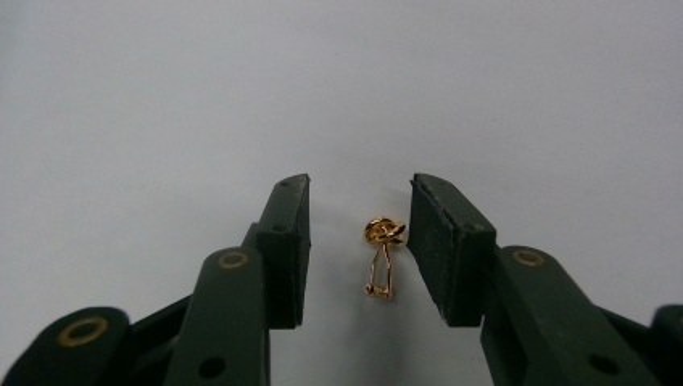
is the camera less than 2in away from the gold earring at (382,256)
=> No.
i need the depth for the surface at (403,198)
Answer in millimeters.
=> Its depth is about 118mm.
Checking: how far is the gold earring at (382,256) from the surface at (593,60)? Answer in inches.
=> approx 3.8in
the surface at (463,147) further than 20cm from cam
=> No.
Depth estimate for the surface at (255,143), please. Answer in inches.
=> Looks like 5.1in.
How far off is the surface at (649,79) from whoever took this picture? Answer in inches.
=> Somewhere near 4.5in.
